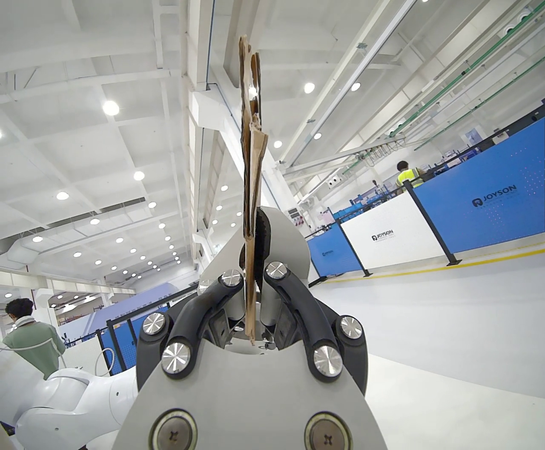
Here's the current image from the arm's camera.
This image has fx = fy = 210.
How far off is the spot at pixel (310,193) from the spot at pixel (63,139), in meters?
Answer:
5.50 metres
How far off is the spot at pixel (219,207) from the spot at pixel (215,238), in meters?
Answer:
1.00 metres
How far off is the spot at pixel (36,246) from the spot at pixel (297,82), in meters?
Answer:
7.17 metres
